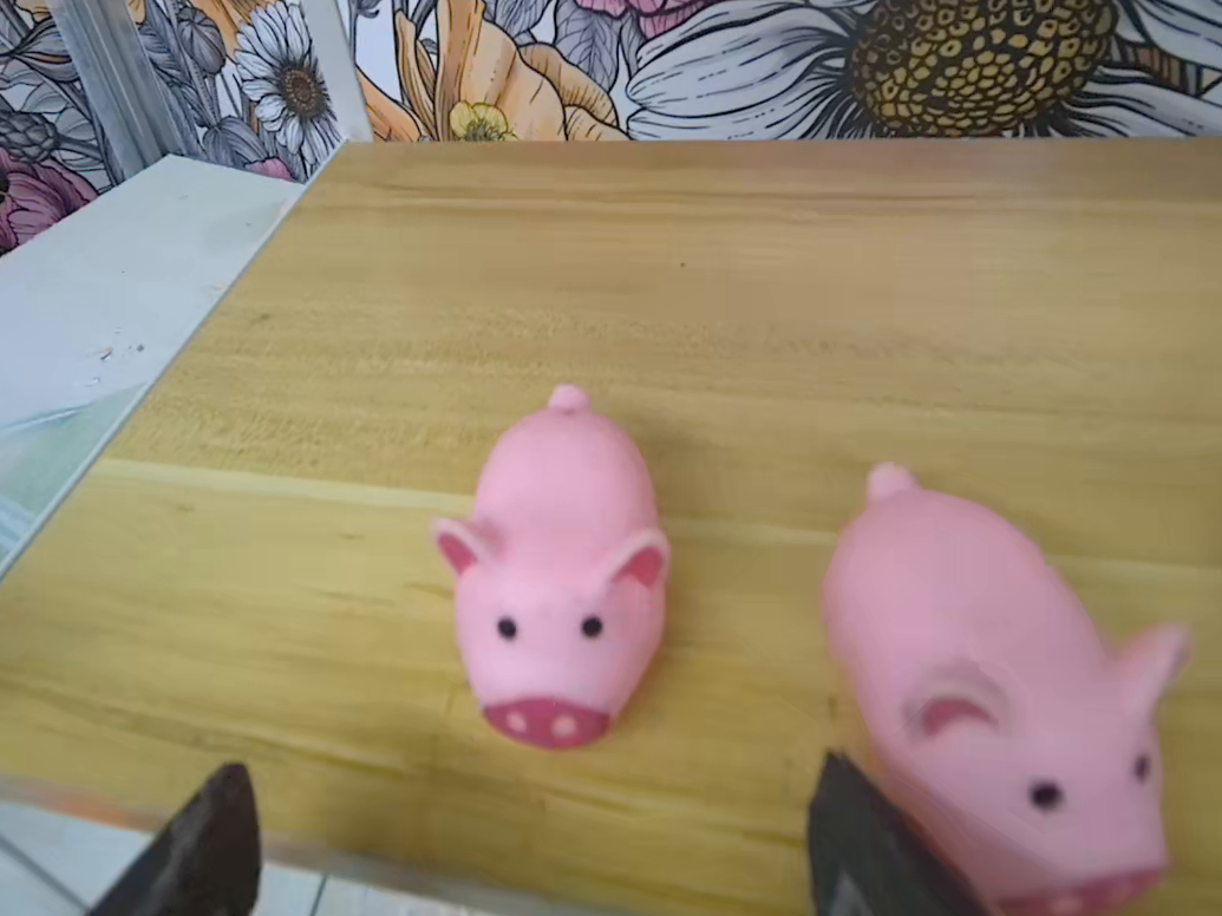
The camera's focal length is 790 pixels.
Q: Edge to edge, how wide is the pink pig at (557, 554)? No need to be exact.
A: 3 cm.
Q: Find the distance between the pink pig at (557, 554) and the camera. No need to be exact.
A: 11 cm.
